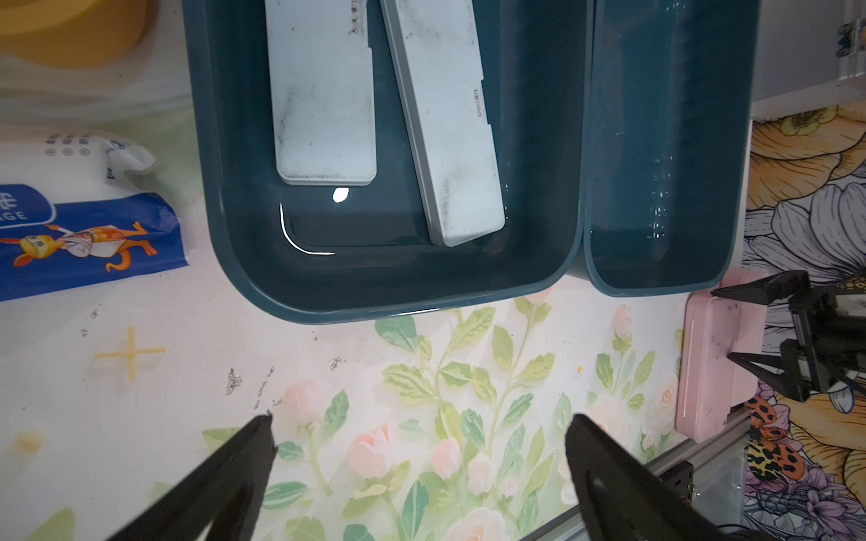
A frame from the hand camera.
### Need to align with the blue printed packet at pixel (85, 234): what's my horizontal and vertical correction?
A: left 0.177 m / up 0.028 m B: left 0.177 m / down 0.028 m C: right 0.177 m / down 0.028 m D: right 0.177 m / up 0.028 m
A

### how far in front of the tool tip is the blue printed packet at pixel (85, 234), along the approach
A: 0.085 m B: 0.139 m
A

